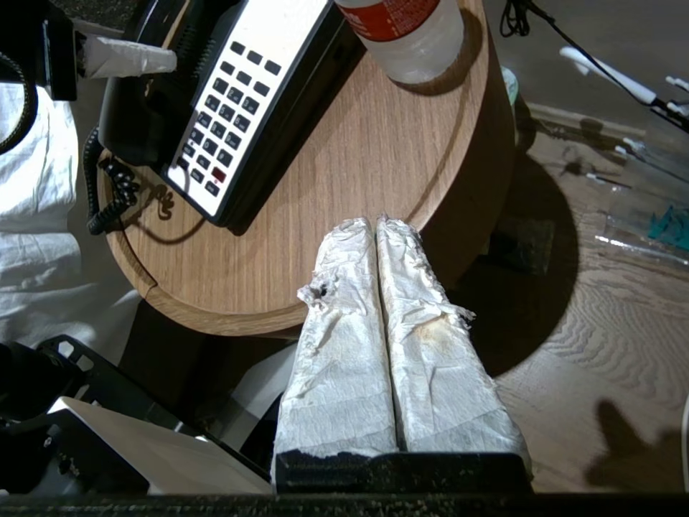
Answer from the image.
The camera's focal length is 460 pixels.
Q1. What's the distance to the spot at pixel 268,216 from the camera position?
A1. roughly 38.6 cm

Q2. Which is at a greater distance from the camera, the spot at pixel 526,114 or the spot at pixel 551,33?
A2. the spot at pixel 526,114

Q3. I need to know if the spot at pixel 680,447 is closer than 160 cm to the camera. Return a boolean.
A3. true

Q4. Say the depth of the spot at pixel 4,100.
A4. roughly 54.1 cm

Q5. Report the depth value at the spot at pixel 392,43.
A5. roughly 29.0 cm

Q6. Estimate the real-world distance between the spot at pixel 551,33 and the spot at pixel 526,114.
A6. roughly 29.5 cm

